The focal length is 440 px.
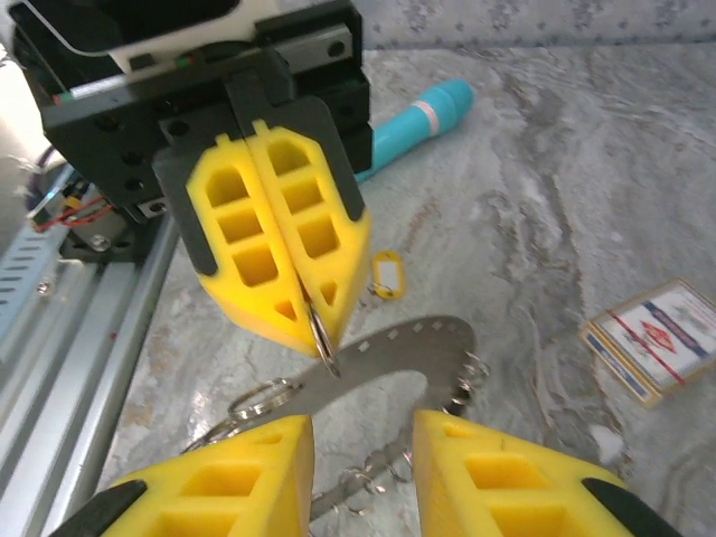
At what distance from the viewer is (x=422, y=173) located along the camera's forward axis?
1.358 feet

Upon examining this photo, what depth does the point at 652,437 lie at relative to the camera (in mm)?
254

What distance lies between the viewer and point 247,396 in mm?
261

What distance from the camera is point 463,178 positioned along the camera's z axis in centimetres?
40.8

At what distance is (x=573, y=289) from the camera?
12.77 inches

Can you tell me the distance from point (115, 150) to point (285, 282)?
0.069 meters

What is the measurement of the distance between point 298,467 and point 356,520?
0.182m

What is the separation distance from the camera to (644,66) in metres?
0.549

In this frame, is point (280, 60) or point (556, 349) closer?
point (280, 60)

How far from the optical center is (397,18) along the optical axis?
1.964 ft

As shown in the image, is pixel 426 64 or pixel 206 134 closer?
pixel 206 134

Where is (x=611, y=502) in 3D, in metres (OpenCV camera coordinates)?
(0.033, 0.031, 0.057)

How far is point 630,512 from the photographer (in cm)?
5.5

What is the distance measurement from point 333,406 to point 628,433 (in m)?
0.175

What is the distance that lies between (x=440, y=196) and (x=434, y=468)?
344 millimetres

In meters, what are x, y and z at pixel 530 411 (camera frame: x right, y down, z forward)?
(0.104, 0.087, 0.265)

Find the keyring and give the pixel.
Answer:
(387, 275)
